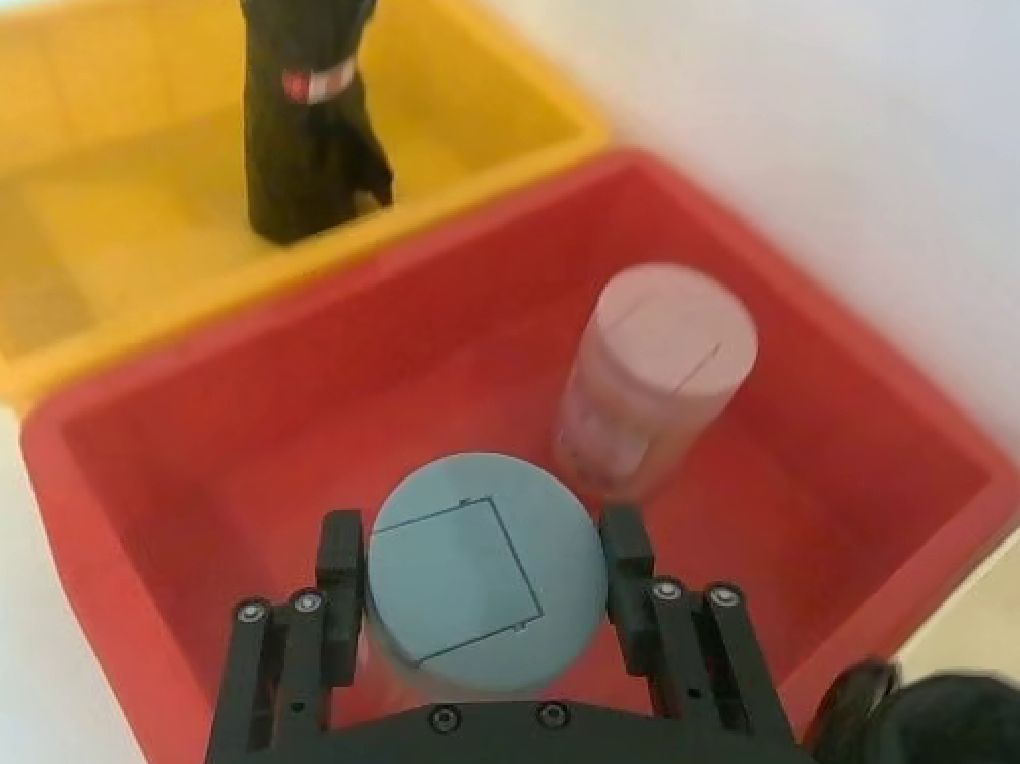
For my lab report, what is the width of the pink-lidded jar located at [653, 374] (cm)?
4.5
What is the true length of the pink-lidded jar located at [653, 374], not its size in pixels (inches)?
3.1
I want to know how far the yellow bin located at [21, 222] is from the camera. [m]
0.334
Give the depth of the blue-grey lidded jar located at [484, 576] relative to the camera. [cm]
16.2
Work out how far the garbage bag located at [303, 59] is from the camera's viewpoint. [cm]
26.2
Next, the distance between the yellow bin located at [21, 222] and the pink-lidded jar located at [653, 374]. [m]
0.269
